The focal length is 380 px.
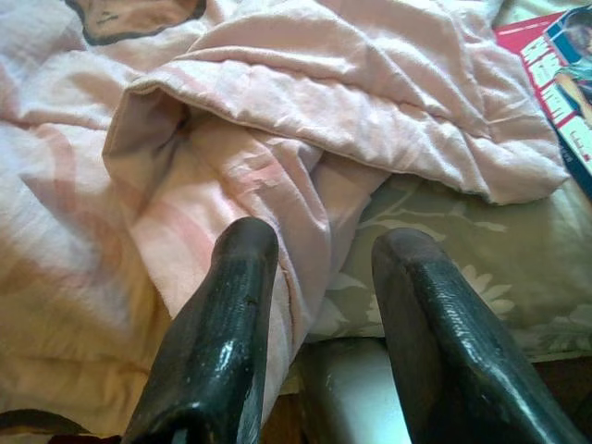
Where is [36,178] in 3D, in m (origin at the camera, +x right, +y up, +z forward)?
(-0.137, 0.023, 0.194)

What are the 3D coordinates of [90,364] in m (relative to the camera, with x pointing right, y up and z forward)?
(-0.112, -0.077, 0.199)

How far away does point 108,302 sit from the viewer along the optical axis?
18.3 centimetres

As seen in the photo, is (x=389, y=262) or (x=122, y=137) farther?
(x=122, y=137)

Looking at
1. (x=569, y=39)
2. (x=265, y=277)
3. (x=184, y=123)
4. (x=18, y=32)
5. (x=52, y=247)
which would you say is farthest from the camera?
(x=569, y=39)

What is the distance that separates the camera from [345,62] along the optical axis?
8.81 inches

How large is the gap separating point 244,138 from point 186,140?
0.034 m

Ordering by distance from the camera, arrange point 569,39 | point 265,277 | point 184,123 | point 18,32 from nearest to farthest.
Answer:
point 265,277 < point 184,123 < point 18,32 < point 569,39

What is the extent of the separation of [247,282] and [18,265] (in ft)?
0.533

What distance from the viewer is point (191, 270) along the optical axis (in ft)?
0.541

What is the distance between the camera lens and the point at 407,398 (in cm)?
7.2

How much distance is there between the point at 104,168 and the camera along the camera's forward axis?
7.86 inches

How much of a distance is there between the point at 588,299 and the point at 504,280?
0.222 ft

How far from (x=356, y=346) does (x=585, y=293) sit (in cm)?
16.7

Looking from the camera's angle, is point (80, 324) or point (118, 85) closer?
point (80, 324)

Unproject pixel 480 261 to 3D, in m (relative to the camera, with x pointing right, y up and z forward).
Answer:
(0.125, -0.027, 0.252)

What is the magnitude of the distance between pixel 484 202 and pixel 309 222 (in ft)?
0.443

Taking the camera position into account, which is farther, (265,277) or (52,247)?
(52,247)

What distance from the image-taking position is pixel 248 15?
233 mm

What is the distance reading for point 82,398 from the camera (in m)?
0.200

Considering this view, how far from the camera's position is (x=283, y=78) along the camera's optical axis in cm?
21.1

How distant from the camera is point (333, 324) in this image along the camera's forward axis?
0.255 m

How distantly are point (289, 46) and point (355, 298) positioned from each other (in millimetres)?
166
